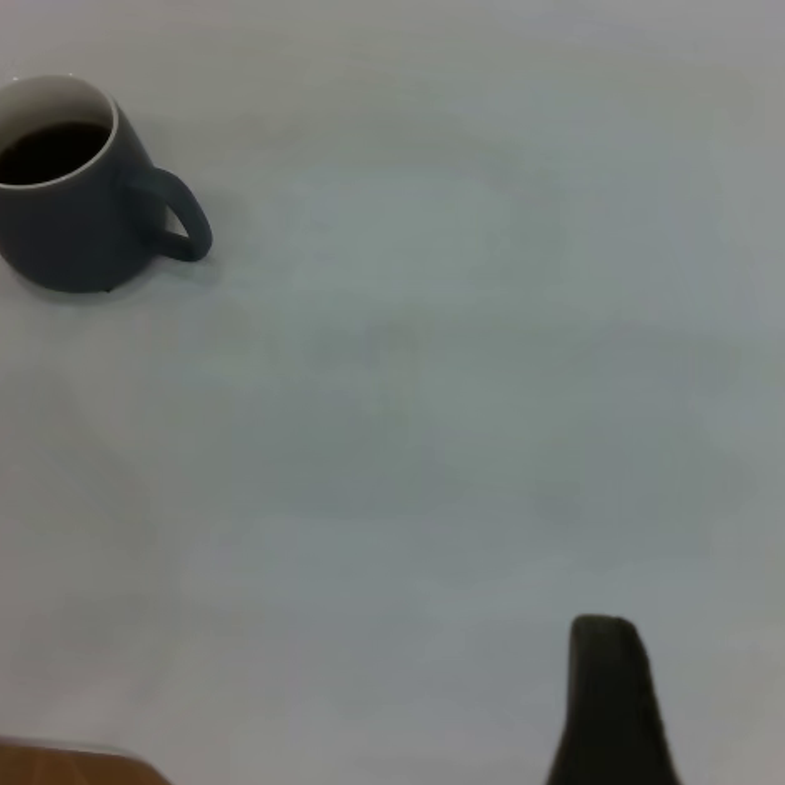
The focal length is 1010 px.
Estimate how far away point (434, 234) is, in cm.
59.7
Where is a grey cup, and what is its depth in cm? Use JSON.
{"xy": [64, 224], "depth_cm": 52.5}
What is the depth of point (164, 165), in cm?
62.2
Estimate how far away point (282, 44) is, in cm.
67.4
